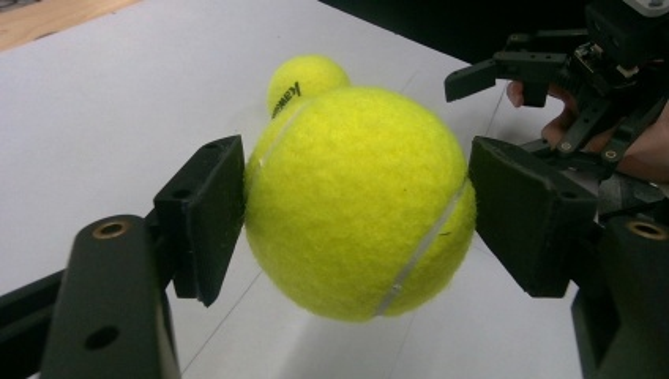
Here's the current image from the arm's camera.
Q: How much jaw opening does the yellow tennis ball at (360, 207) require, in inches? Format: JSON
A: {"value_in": 2.6}
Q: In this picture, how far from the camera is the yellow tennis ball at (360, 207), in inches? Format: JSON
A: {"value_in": 3.4}
